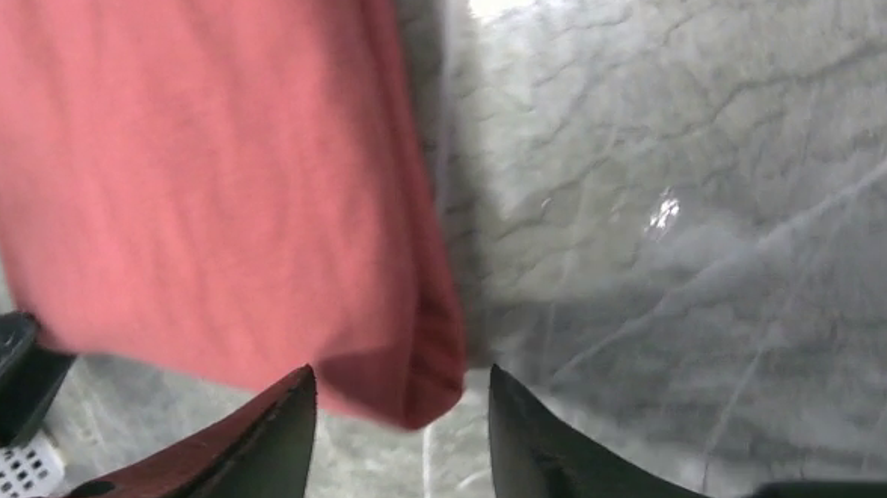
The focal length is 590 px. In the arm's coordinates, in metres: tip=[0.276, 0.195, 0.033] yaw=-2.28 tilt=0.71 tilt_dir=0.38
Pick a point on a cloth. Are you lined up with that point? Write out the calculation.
Cloth: pixel (183, 124)
Going straight down, the gripper lands at: (399, 382)
Gap right in the image ≈ -0.073 m
Gap up in the image ≈ 0.053 m
Image right, in the arm's axes = (cos(yaw), sin(yaw)) = (cos(-2.28), sin(-2.28)) = (-0.651, -0.759)
Image up, in the arm's axes = (-sin(yaw), cos(yaw)) = (0.759, -0.651)
Move = gap right × image right + gap up × image up = -0.073 × (-0.651, -0.759) + 0.053 × (0.759, -0.651) = (0.088, 0.021) m
Target = tip + move = (0.276, 0.195) + (0.088, 0.021) = (0.364, 0.216) m
Length of the move = √(0.088² + 0.021²) = 0.090 m
Lined up (within 0.02 m)? 0.090 ≥ 0.02, so no
